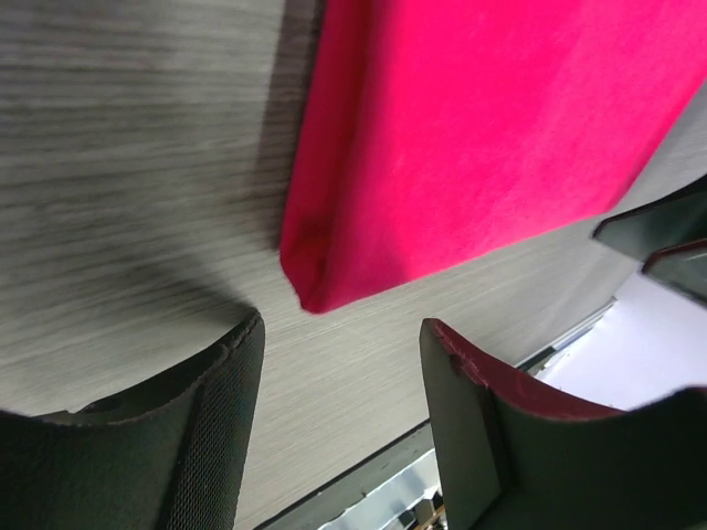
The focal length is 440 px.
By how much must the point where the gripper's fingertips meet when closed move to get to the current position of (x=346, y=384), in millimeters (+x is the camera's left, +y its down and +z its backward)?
(1, 47, -92)

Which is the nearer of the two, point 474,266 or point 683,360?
point 474,266

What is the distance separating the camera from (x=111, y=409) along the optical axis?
70 mm

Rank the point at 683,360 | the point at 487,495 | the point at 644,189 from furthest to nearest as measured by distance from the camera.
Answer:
the point at 683,360 → the point at 644,189 → the point at 487,495

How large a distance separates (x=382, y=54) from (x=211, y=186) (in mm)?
49

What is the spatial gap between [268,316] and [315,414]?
11.1 cm

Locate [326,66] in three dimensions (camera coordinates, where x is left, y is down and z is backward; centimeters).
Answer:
(0.6, -4.4, -9.5)

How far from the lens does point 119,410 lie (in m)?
0.07

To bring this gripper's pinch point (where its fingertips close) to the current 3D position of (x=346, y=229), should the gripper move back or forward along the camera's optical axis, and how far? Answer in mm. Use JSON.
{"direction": "back", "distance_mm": 38}

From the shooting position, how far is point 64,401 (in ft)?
0.39

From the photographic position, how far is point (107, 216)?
0.09 m

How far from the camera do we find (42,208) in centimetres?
8.3

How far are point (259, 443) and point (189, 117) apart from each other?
181 mm

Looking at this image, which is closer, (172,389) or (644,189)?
(172,389)

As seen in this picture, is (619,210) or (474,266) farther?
(619,210)

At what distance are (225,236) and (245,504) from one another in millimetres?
224

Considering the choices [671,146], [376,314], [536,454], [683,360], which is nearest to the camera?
[536,454]

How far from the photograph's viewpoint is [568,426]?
0.168ft

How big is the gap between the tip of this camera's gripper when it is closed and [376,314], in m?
0.06

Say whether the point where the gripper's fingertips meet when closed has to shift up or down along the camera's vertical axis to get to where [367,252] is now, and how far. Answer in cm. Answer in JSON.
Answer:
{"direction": "up", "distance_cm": 2.2}

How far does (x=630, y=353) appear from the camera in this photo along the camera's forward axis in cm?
75.2

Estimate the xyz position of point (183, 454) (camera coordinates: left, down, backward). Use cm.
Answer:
(3.0, 3.3, -7.5)

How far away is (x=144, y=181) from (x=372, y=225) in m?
0.06

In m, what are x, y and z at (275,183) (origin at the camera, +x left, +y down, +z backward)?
(0.021, -0.022, -0.116)

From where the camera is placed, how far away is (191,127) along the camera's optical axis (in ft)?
0.30

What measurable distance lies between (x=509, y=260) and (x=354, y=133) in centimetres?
20.0

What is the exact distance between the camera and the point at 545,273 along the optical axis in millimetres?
347
